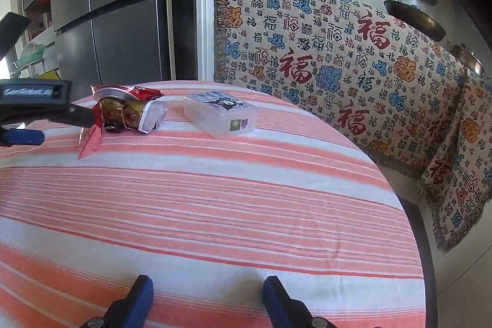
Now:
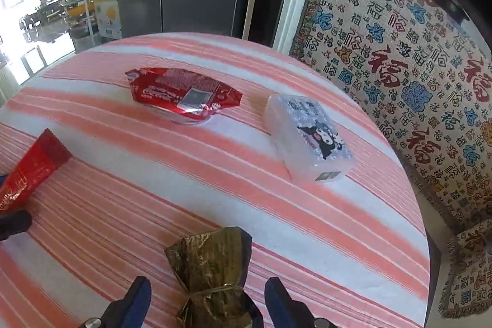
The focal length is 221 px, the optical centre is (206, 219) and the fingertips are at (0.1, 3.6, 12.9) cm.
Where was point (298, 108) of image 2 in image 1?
[205, 95]
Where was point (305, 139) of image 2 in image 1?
[210, 106]
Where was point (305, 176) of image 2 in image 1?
[223, 133]
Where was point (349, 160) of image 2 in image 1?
[251, 108]
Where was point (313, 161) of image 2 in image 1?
[219, 113]
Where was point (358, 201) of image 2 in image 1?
[278, 139]
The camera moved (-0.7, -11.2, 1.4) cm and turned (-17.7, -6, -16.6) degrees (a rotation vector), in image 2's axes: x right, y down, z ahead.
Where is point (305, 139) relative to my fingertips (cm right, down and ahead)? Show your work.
Same point in image 1: (210, 106)
Lens distortion: large, but it mostly cancels out here
Corrected for the turn = (210, 106) rotated by (17.7, 6, 16.6) degrees = (290, 9)
Parallax in y = 9 - 139 = -130 px
Pixels from centre = 9 - 219 = -210 px
Depth = (focal length × move down - pixels from centre × move ahead) / parallax = (221 × (-11.2) - (-210) × 1.4) / (-130) = (-2475.2 - (-294)) / (-130) = -2181.2 / (-130) = 16.8 cm
Right of the camera ≈ 8.5 cm
Down from the camera ≈ -6.9 cm
From the fingertips = (right, down, depth) - fingertips = (8.5, -6.9, 16.8) - (0.1, 3.6, 12.9) = (8.4, -10.5, 3.9) cm
Between the fingers? no
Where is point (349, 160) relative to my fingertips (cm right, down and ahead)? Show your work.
Same point in image 1: (251, 108)
Lens distortion: large, but it mostly cancels out here
Corrected for the turn = (251, 108) rotated by (17.7, 6, 16.6) degrees = (340, 25)
Parallax in y = 25 - 160 = -135 px
Pixels from centre = 25 - 219 = -194 px
Depth = (focal length × move down - pixels from centre × move ahead) / parallax = (221 × (-11.2) - (-194) × 1.4) / (-135) = (-2475.2 - (-271.6)) / (-135) = -2203.6 / (-135) = 16.3 cm
Right of the camera ≈ 12.8 cm
Down from the camera ≈ -5.3 cm
From the fingertips = (right, down, depth) - fingertips = (12.8, -5.3, 16.3) - (0.1, 3.6, 12.9) = (12.7, -8.9, 3.4) cm
Between the fingers? no
